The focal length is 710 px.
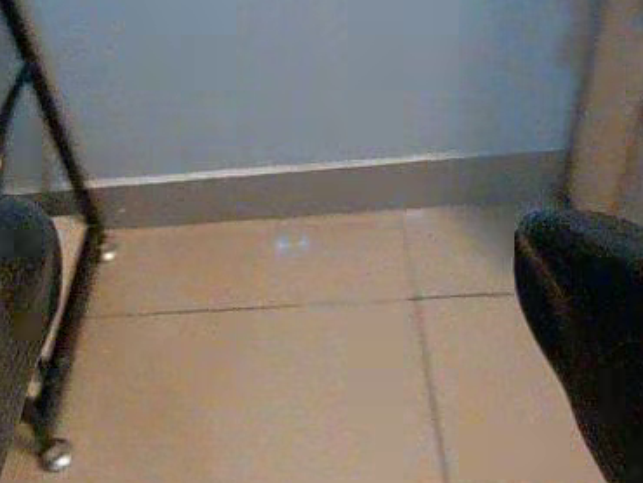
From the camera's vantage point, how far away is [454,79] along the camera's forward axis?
0.896 m

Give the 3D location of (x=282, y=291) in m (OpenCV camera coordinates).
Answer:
(-0.055, 0.068, 0.975)

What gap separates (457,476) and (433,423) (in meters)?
0.062

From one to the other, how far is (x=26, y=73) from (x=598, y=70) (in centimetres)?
67.8

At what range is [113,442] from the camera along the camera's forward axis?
858 mm

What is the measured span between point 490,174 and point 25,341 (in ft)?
3.159

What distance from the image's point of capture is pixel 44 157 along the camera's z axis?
999 millimetres

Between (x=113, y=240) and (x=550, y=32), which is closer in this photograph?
(x=550, y=32)

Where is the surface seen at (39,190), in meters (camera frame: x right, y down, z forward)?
(-0.439, -0.077, 1.046)

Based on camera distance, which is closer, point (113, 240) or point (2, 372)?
point (2, 372)

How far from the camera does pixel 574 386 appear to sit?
9.4cm

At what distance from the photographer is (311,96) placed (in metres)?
0.911

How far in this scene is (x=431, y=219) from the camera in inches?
40.83

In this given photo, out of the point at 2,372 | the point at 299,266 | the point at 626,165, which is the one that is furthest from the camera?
the point at 299,266

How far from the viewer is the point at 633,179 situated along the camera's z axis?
31.74 inches

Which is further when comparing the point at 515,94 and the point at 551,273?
the point at 515,94

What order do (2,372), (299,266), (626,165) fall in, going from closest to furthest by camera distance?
(2,372) < (626,165) < (299,266)

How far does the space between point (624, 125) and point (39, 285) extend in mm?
805

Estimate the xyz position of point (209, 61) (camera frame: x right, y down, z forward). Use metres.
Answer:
(-0.143, -0.230, 0.873)

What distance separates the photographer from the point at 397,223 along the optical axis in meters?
1.044

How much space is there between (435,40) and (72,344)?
61.5 cm

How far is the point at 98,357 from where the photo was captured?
0.937 m

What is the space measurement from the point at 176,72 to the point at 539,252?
0.845 meters
